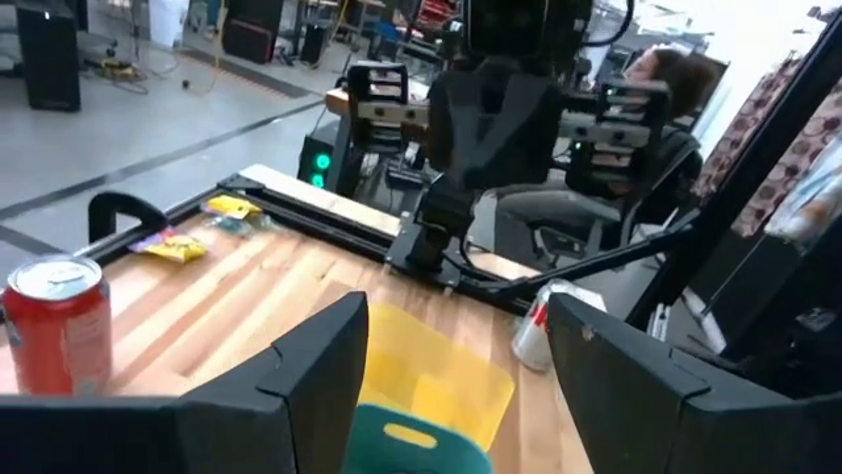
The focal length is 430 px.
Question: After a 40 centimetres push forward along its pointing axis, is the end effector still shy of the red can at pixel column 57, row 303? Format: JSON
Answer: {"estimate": false}

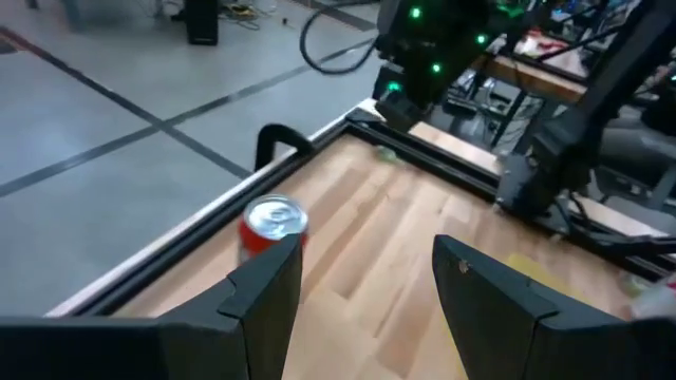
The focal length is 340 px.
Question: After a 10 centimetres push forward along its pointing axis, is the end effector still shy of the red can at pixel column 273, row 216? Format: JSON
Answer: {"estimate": true}

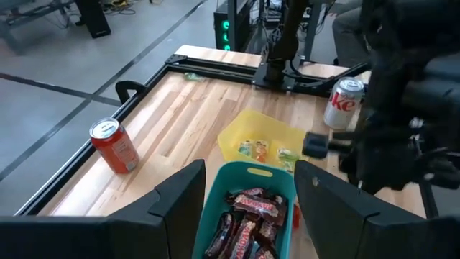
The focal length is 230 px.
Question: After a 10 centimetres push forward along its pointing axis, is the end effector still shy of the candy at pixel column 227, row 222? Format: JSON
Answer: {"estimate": true}

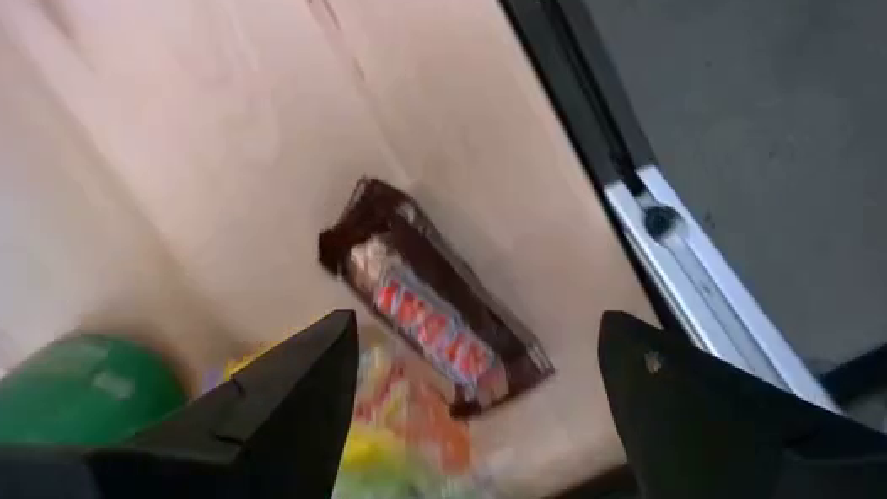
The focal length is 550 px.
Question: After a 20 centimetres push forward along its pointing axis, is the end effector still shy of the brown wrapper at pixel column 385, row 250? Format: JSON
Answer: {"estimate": false}

